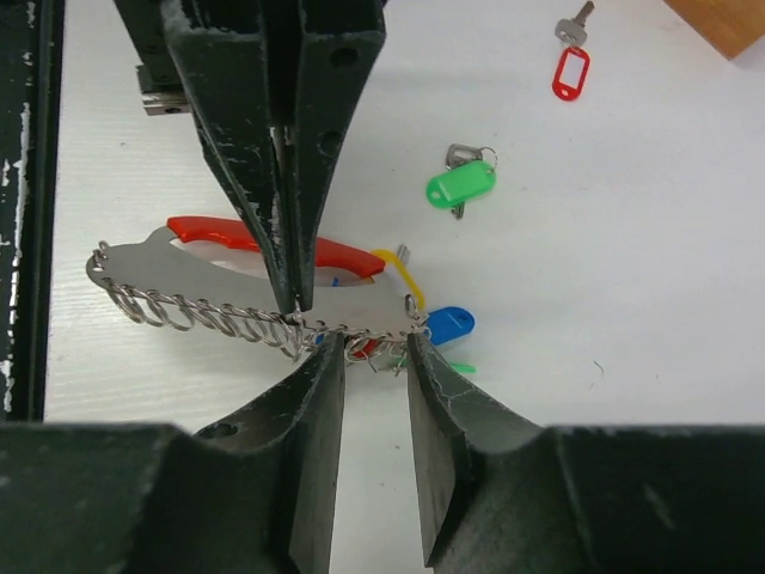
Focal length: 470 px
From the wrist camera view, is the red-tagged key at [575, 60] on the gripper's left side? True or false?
False
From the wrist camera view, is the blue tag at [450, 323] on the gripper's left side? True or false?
False
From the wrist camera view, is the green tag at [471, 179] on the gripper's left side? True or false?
False
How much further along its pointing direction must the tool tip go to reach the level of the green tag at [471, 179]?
15.9 cm
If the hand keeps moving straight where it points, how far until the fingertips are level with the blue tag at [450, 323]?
6.7 cm
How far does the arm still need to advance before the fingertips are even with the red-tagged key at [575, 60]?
27.2 cm
